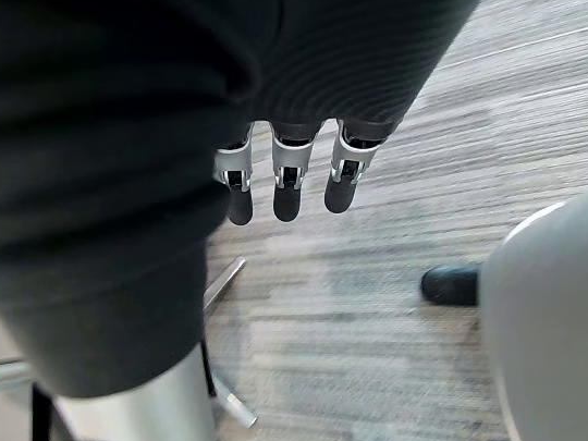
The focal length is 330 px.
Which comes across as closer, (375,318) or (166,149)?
(166,149)

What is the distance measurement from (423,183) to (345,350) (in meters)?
0.316

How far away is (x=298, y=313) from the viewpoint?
615mm

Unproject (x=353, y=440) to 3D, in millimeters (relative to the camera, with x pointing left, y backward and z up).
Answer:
(-99, -545, -369)

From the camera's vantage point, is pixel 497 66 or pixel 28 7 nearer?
pixel 28 7

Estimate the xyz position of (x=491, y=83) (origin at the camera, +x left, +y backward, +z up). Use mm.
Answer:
(-323, -572, 225)

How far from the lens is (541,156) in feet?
1.731

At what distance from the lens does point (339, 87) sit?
0.225 ft

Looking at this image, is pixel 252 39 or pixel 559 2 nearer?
pixel 252 39

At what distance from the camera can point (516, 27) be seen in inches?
22.66

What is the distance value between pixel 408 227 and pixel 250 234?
304 mm

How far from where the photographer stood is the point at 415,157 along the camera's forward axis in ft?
1.932

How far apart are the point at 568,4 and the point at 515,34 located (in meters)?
0.086

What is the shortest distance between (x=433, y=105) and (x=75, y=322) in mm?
650

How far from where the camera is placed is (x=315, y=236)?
62.8 cm

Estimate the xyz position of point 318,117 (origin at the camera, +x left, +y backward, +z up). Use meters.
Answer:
(-0.006, -0.080, 0.025)

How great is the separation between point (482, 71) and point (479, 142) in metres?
0.124

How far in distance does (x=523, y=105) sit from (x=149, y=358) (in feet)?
2.170

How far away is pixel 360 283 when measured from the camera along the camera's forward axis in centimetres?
58.4

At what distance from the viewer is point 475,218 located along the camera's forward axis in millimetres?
540

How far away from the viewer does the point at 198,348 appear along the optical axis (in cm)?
6.3
